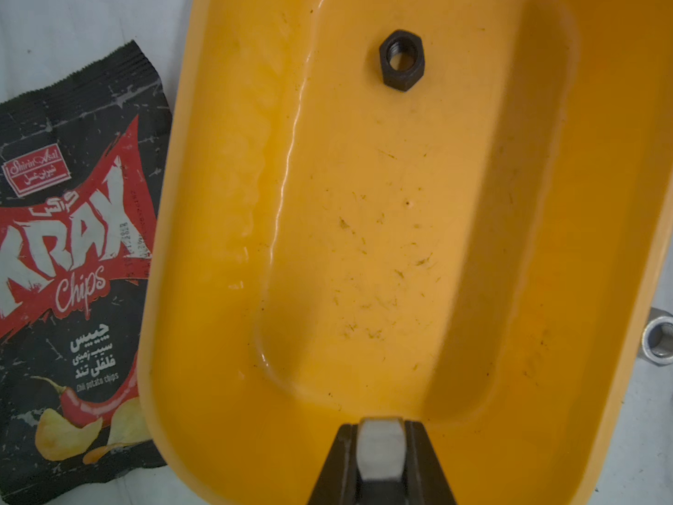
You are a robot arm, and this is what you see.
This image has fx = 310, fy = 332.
Check: pixel [80, 197] nearer than 130mm to camera? (yes/no)
No.
Which is farther away in this picture, pixel [435, 199] or pixel [62, 92]?
pixel [62, 92]
Which of these two is further from the camera: pixel [517, 248], pixel [143, 450]?
pixel [143, 450]
Need depth of pixel [41, 10] from the camera. Report lengths in millimeters. Number only.
177
How far is pixel [55, 485] from where the picture was taken? Report lengths in millimeters. Number only.
188
Any idea how far pixel [41, 10] is from pixel [55, 485]? Report lengths in millimeters. Number only.
235
